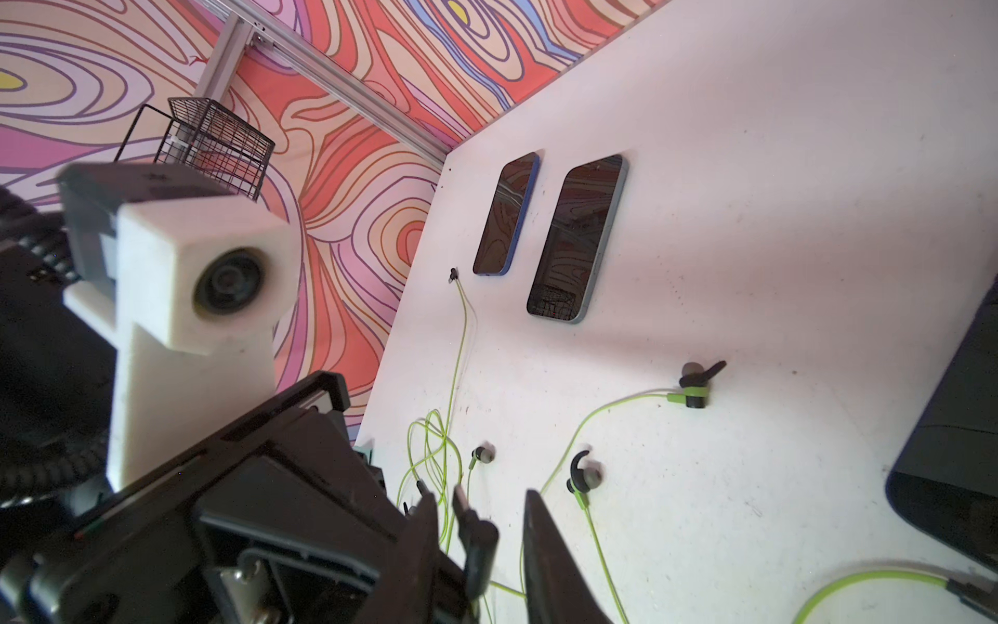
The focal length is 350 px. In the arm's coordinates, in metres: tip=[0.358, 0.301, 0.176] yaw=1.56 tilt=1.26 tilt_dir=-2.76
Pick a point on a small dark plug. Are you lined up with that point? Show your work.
Small dark plug: pixel (475, 532)
Where the gripper would land, going straight down: (725, 546)
Offset right in the image ~ -0.001 m
Offset up in the image ~ -0.005 m, after correcting for the viewing angle (in raw pixels, the point is above the landing spot)
Image right, in the arm's axes = (cos(yaw), sin(yaw)) = (cos(1.56), sin(1.56)) = (0.011, 1.000)
Image up, in the arm's axes = (-sin(yaw), cos(yaw)) = (-1.000, 0.011)
Move = offset right * image right + offset up * image up = -0.001 * (0.011, 1.000) + (-0.005) * (-1.000, 0.011) = (0.005, -0.001) m
New position = tip + move = (0.358, 0.301) + (0.005, -0.001) = (0.363, 0.300) m
Distance to move = sqrt(0.005**2 + (-0.001)**2) = 0.005 m
Lined up (within 0.02 m)? 0.005 < 0.02, so yes
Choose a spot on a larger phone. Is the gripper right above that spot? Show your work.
Larger phone: pixel (578, 238)
Where the gripper would land, going straight down: (725, 546)
Offset right in the image ~ -0.037 m
Offset up in the image ~ 0.230 m
Image right, in the arm's axes = (cos(yaw), sin(yaw)) = (cos(1.56), sin(1.56)) = (0.011, 1.000)
Image up, in the arm's axes = (-sin(yaw), cos(yaw)) = (-1.000, 0.011)
Move = offset right * image right + offset up * image up = -0.037 * (0.011, 1.000) + 0.230 * (-1.000, 0.011) = (-0.230, -0.034) m
New position = tip + move = (0.358, 0.301) + (-0.230, -0.034) = (0.128, 0.267) m
Distance to move = sqrt((-0.230)**2 + (-0.034)**2) = 0.232 m
Lined up (within 0.02 m)? 0.232 >= 0.02, so no
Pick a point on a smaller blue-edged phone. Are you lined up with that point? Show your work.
Smaller blue-edged phone: pixel (507, 213)
Where the gripper would land, going straight down: (725, 546)
Offset right in the image ~ -0.124 m
Offset up in the image ~ 0.338 m
Image right, in the arm's axes = (cos(yaw), sin(yaw)) = (cos(1.56), sin(1.56)) = (0.011, 1.000)
Image up, in the arm's axes = (-sin(yaw), cos(yaw)) = (-1.000, 0.011)
Move = offset right * image right + offset up * image up = -0.124 * (0.011, 1.000) + 0.338 * (-1.000, 0.011) = (-0.339, -0.120) m
New position = tip + move = (0.358, 0.301) + (-0.339, -0.120) = (0.019, 0.181) m
Distance to move = sqrt((-0.339)**2 + (-0.120)**2) = 0.360 m
Lined up (within 0.02 m)? 0.360 >= 0.02, so no
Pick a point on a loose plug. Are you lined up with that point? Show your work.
Loose plug: pixel (455, 276)
Where the gripper would land, going straight down: (725, 546)
Offset right in the image ~ -0.245 m
Offset up in the image ~ 0.323 m
Image right, in the arm's axes = (cos(yaw), sin(yaw)) = (cos(1.56), sin(1.56)) = (0.011, 1.000)
Image up, in the arm's axes = (-sin(yaw), cos(yaw)) = (-1.000, 0.011)
Move = offset right * image right + offset up * image up = -0.245 * (0.011, 1.000) + 0.323 * (-1.000, 0.011) = (-0.326, -0.241) m
New position = tip + move = (0.358, 0.301) + (-0.326, -0.241) = (0.032, 0.060) m
Distance to move = sqrt((-0.326)**2 + (-0.241)**2) = 0.405 m
Lined up (within 0.02 m)? 0.405 >= 0.02, so no
